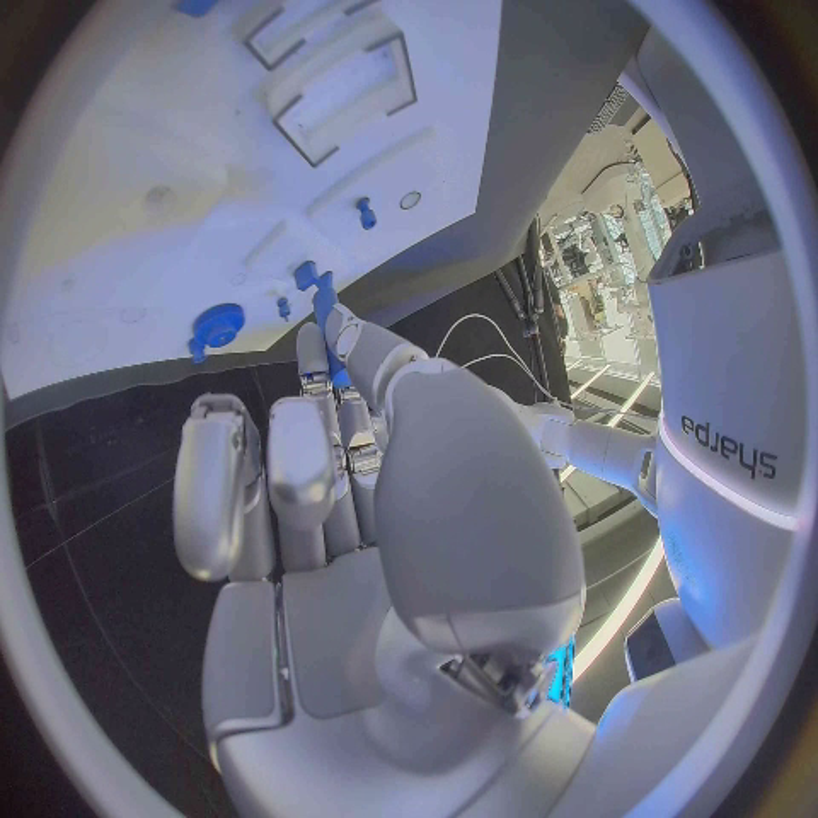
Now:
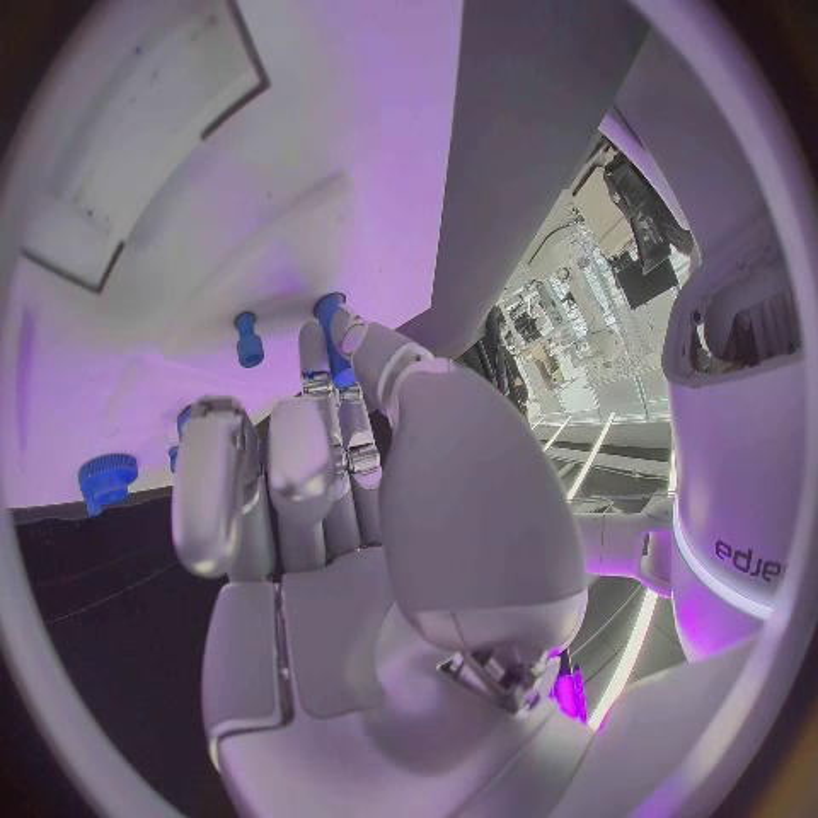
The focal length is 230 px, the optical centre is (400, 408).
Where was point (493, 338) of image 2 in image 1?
[532, 255]
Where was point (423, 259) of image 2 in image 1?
[472, 173]
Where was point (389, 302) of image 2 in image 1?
[446, 201]
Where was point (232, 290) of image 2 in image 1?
[358, 177]
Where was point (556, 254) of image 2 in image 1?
[611, 190]
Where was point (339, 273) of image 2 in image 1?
[418, 176]
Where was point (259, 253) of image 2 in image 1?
[379, 158]
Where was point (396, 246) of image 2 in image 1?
[455, 162]
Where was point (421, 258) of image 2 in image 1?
[471, 172]
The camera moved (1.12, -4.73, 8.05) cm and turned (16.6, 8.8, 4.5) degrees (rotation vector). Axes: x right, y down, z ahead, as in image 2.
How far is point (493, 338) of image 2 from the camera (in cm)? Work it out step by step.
In image 1: (532, 255)
Lens distortion: too large to triangulate
Depth: about 60.7 cm
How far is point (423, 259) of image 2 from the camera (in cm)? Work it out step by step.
In image 1: (472, 173)
Lens distortion: too large to triangulate
Depth: about 15.2 cm
